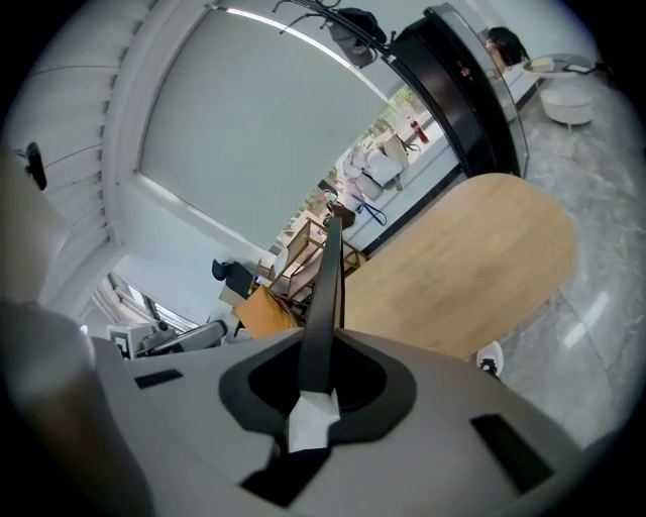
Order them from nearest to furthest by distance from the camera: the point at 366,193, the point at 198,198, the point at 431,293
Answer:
1. the point at 431,293
2. the point at 366,193
3. the point at 198,198

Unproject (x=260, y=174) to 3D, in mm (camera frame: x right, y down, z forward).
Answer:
(-523, -678, 1129)

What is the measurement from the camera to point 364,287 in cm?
64.9

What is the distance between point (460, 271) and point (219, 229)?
1.803m

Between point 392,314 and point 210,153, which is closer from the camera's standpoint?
point 392,314

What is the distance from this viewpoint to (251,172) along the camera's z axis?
1.113 metres

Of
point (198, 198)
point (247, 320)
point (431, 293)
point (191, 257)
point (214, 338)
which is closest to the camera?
point (214, 338)

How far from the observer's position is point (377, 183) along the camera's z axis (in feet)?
3.261

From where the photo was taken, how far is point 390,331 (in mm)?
452

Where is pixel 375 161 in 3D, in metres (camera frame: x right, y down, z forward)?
(0.357, -0.651, 0.922)

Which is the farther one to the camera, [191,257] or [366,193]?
[191,257]

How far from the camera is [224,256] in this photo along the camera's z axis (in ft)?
4.552

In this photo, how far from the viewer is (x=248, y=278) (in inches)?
49.99

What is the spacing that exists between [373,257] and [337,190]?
73.9 cm

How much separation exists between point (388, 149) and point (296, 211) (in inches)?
35.38

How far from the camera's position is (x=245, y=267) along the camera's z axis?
1.464 m

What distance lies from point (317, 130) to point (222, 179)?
2.958 ft

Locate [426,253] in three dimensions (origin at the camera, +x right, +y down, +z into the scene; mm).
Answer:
(362, -6, 481)

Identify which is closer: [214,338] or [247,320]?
[214,338]

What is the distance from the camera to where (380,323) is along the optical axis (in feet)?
1.635

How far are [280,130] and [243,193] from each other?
0.615 meters

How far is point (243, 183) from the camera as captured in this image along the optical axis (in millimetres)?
1167

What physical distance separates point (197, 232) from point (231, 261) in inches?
17.23
